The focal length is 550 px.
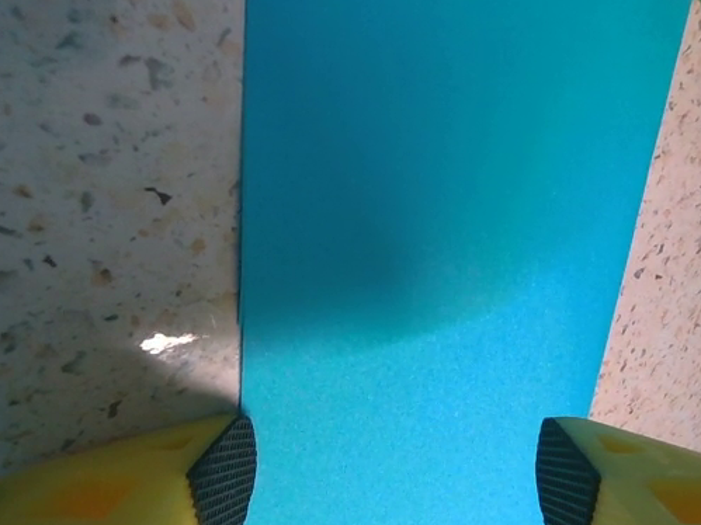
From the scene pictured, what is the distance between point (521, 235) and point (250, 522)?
0.077 metres

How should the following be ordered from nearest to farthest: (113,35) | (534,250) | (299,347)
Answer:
(113,35), (299,347), (534,250)

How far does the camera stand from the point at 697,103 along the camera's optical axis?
5.04 inches

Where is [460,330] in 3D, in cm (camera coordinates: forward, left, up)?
(11.4, -2.3, -1.4)

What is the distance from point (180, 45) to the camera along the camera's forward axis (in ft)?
0.214

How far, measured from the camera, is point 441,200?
3.82 inches

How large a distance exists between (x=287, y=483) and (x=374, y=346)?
0.031 meters

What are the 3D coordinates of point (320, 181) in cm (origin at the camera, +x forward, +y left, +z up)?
(8.3, 0.4, 1.2)

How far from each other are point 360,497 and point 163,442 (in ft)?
0.178

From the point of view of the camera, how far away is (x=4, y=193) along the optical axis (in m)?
0.063

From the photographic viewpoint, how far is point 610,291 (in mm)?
141

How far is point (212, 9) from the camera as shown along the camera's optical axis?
0.215 feet

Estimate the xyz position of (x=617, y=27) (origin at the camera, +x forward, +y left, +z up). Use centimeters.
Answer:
(10.2, -5.3, 4.6)

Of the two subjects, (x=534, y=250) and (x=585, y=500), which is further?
(x=534, y=250)

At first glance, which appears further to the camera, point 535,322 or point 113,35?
point 535,322

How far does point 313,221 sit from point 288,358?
0.024 metres

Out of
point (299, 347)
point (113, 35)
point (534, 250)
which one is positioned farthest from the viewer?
point (534, 250)

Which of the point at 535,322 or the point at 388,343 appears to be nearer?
the point at 388,343

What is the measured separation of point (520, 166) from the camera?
104 mm

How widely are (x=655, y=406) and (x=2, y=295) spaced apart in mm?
202

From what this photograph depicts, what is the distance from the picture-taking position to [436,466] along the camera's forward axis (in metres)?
0.130

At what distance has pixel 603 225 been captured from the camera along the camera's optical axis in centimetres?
12.7

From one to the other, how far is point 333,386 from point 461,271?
0.108ft
